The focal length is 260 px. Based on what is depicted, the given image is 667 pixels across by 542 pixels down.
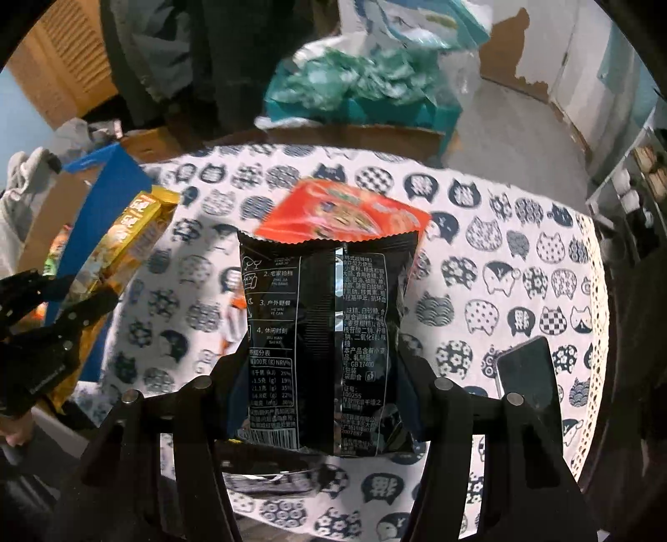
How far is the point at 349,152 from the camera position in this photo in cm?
27.7

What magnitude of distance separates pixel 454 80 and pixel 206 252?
414 mm

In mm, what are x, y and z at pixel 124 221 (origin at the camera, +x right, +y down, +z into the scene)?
(-156, -38, 156)

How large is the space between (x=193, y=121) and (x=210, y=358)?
867mm

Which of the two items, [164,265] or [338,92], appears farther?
[338,92]

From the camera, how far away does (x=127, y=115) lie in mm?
678

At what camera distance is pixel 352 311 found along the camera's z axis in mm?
98

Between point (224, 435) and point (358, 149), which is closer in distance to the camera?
point (224, 435)

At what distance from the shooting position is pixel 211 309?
0.247 meters

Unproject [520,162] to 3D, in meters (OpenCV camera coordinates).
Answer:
(0.761, -0.415, 0.712)

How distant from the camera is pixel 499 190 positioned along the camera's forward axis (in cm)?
23.9

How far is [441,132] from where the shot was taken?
385 mm

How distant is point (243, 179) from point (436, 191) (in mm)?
226

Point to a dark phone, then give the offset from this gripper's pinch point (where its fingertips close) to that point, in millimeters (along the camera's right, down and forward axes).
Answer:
(530, 384), offset (204, 77, 45)

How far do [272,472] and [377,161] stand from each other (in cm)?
30.6

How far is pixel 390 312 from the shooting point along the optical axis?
0.100m

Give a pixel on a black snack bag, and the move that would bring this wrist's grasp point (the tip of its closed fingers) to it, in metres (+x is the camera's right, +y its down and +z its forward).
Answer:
(325, 334), offset (0.000, -0.012, -0.033)

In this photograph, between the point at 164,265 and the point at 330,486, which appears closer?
the point at 330,486

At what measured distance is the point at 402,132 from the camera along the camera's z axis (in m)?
0.402
